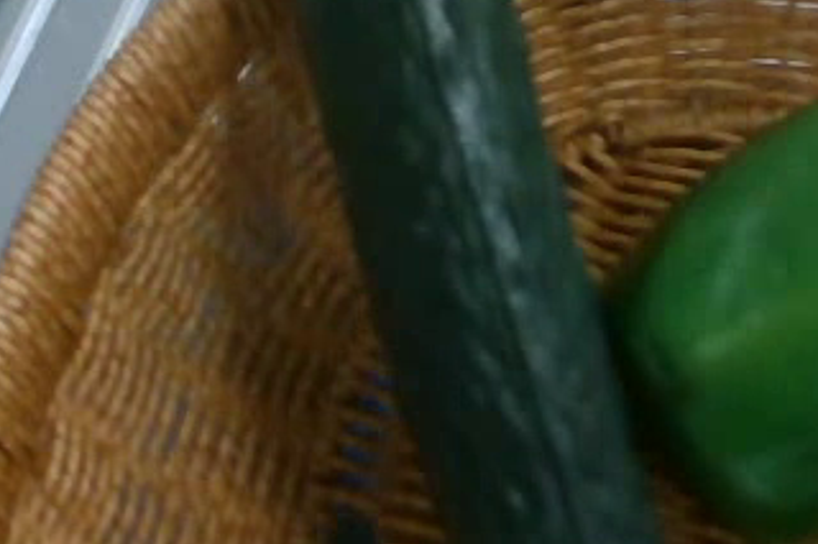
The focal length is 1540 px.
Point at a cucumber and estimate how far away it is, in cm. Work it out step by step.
Pixel: (486, 307)
Endpoints: (370, 281), (572, 226)
Size in pixels = √((572 − 370)² + (281 − 226)²) = 209 px
Real size ≈ 3.5 cm
Depth = focal length × real size ÷ size in pixels = 1540 × 3.5 ÷ 209 = 25.8 cm
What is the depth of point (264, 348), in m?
0.31
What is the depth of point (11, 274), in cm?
26.6
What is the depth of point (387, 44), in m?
0.25
